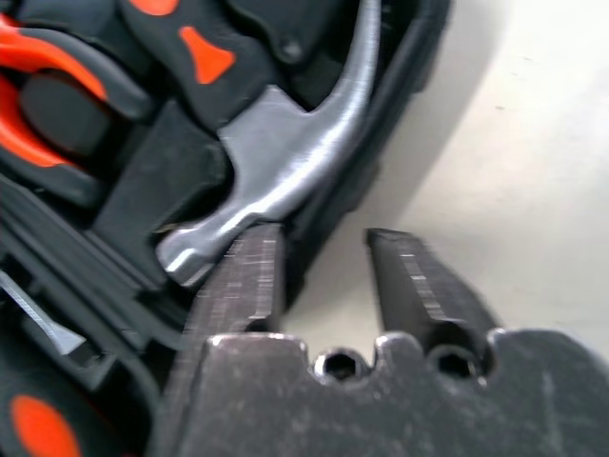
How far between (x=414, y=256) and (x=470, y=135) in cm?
5.7

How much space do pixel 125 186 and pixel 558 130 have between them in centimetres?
12.0

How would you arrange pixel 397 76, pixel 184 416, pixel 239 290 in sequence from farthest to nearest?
pixel 397 76
pixel 239 290
pixel 184 416

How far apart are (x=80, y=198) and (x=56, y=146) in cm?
1.6

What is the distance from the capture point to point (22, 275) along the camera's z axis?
0.105m

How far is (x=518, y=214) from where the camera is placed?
0.107m

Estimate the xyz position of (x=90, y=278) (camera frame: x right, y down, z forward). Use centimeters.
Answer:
(-5.5, 1.4, 9.9)

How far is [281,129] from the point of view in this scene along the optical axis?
0.103 meters

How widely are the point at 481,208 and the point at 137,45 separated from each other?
0.109 metres

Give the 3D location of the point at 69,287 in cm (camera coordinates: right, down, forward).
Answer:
(-6.2, 1.7, 10.1)

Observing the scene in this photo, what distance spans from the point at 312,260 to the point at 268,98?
0.155 ft

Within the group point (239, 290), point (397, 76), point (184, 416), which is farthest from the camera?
point (397, 76)

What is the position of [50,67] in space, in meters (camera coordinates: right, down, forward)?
(-0.066, -0.042, 0.100)

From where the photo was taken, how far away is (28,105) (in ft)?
0.360

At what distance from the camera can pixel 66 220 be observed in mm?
101

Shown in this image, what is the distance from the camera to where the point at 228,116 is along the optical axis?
0.340 feet

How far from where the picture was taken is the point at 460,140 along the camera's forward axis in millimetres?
111

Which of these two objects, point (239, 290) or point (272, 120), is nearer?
point (239, 290)

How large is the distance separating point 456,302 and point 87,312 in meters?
0.092

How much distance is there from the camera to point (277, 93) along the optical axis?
0.343ft

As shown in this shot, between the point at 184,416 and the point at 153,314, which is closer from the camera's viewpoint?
the point at 184,416

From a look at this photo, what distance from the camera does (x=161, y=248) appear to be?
9.6cm
